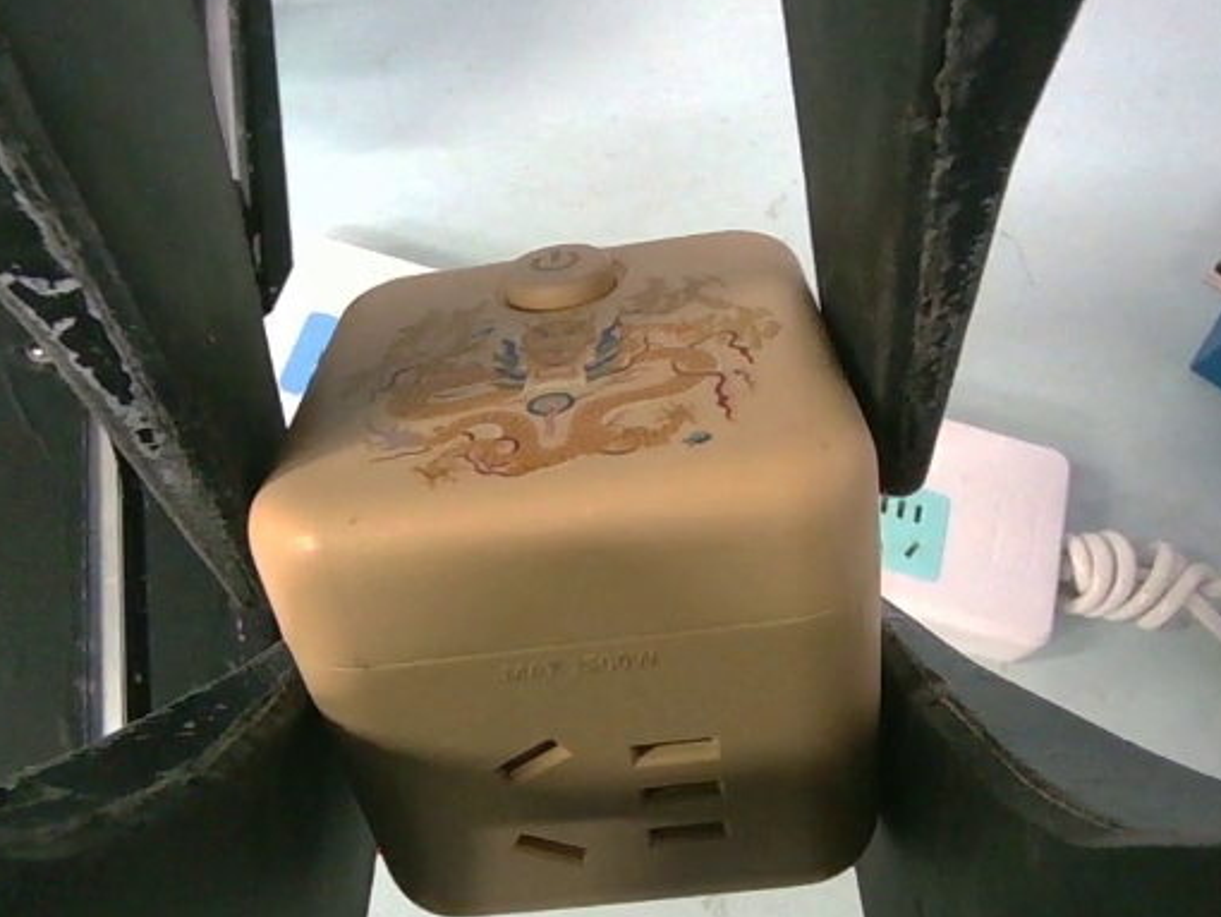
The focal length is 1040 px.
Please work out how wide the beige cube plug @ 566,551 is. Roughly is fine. 5 cm
